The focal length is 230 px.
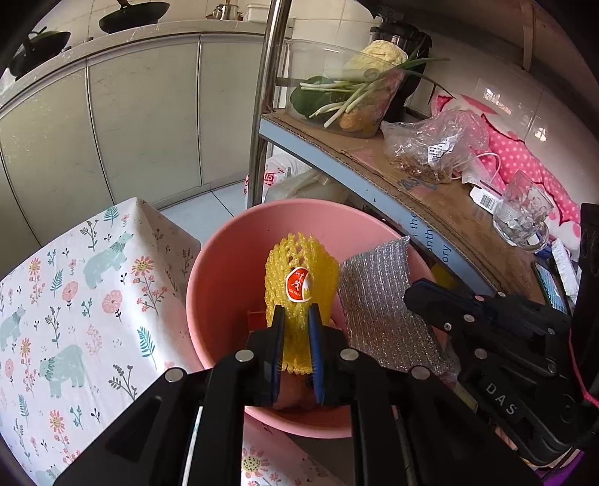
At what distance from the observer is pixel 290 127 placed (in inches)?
13.89

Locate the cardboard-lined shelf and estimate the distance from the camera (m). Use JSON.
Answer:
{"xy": [449, 209], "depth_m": 0.243}

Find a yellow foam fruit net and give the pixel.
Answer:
(299, 272)

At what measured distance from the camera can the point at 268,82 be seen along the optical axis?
349 millimetres

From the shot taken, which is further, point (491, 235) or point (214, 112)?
point (214, 112)

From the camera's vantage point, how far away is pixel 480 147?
20.3 centimetres

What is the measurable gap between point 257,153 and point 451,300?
0.464 meters

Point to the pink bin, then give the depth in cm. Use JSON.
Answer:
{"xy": [209, 299], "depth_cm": 17.0}

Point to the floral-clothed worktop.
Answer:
[74,299]

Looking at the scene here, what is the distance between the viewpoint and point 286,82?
0.350 meters

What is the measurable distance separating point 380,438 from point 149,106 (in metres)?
0.887

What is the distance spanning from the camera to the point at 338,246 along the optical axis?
274 millimetres

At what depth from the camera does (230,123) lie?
792 millimetres

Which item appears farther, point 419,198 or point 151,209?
point 419,198

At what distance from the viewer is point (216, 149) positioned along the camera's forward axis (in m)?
0.847

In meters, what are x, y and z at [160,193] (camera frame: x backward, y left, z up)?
(-0.803, 0.557, 0.246)

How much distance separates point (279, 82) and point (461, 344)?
1.563 feet

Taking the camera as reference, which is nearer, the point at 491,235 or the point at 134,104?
the point at 491,235

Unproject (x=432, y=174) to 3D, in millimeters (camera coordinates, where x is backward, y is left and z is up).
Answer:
(-270, -188, 111)

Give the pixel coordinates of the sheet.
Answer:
[377, 299]

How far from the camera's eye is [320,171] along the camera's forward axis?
1.151ft

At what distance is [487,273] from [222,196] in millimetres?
1013
